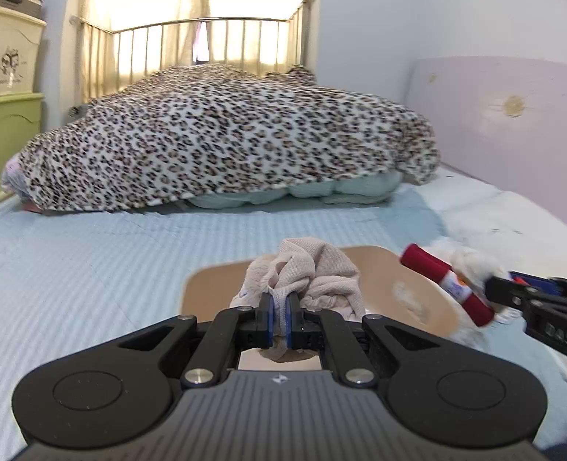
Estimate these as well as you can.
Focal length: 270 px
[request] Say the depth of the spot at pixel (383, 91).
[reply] 131.1 cm
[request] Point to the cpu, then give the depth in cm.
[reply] not found
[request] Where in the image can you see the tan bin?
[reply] (382, 281)
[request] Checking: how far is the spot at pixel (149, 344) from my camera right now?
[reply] 7.6 cm
